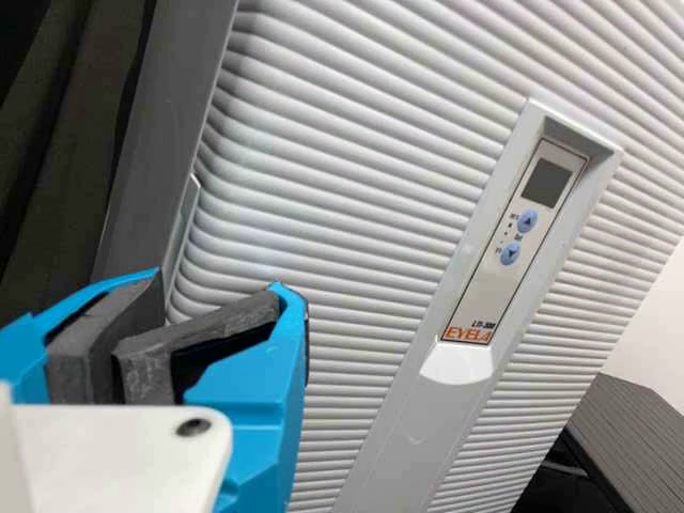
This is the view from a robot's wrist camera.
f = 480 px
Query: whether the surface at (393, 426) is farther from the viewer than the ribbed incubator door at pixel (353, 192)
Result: yes
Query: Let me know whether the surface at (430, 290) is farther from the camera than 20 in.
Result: no
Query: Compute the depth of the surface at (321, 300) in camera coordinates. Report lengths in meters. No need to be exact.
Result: approximately 0.21 m
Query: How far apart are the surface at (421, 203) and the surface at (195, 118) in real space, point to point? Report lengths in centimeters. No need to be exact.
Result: approximately 10 cm
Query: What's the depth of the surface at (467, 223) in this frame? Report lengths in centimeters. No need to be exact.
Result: approximately 23 cm
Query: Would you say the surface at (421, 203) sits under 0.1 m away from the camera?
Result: no
